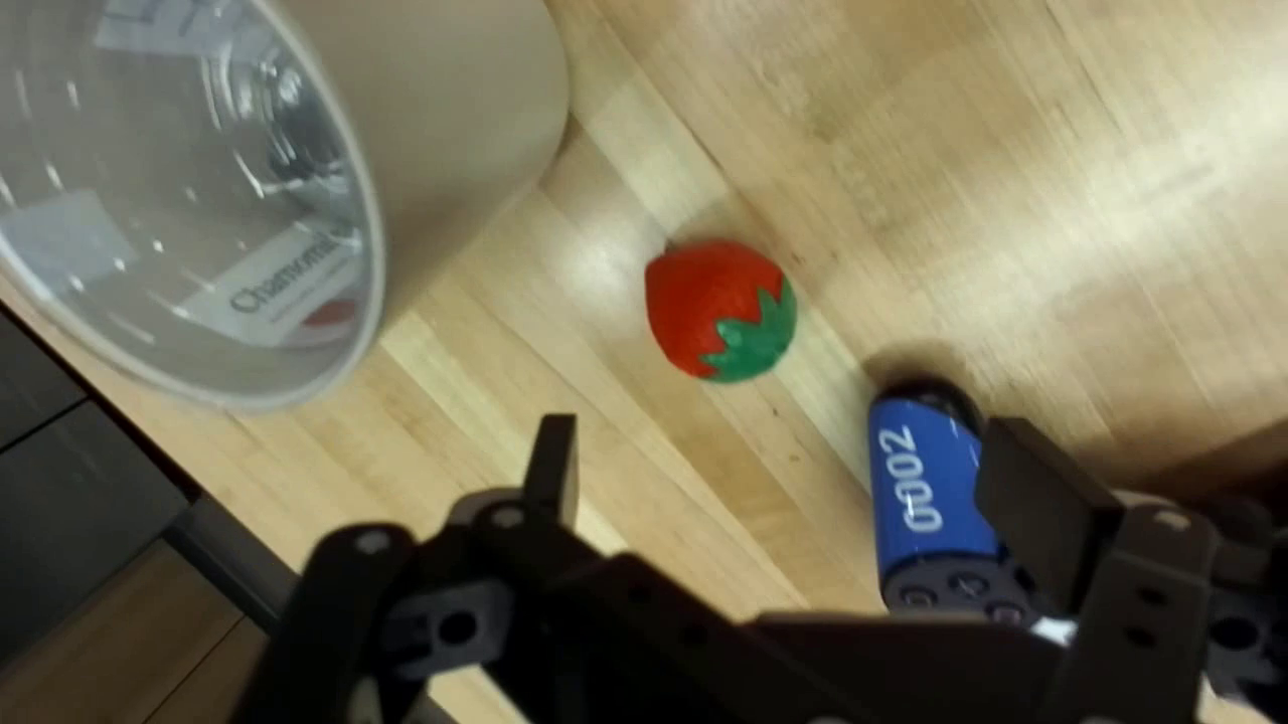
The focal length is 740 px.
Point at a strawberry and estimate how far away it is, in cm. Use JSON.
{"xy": [715, 307], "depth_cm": 21.0}
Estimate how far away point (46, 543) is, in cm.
194.2
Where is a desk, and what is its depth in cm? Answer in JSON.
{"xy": [1057, 221], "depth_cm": 20.8}
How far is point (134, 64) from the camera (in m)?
0.173
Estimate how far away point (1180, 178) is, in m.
0.195
